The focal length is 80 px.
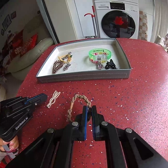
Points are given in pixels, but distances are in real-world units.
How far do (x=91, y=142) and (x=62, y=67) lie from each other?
24.4cm

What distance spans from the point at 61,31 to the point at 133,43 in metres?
0.865

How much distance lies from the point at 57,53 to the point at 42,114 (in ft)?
0.956

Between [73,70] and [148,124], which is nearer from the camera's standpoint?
[148,124]

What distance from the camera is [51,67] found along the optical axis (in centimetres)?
30.0

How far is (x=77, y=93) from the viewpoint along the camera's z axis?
0.200 m

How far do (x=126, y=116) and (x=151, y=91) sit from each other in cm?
10.2

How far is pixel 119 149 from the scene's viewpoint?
37 millimetres

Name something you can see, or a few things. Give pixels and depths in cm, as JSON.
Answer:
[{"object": "grey tray", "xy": [83, 77], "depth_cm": 21.1}, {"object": "red worktop", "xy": [149, 97], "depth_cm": 14.6}]

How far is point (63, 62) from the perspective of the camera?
28.4cm

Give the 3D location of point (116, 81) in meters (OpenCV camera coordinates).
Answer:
(0.086, -0.009, 0.197)

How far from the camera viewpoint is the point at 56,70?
260 mm

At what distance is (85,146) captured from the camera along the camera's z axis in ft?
0.398

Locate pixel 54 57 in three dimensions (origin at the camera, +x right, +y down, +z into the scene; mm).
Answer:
(-138, -127, 342)

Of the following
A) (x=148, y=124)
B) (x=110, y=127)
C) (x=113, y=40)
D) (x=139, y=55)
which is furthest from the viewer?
(x=113, y=40)

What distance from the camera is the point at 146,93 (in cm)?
15.3

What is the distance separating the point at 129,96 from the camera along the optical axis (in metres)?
0.164

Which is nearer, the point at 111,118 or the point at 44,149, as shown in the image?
the point at 44,149
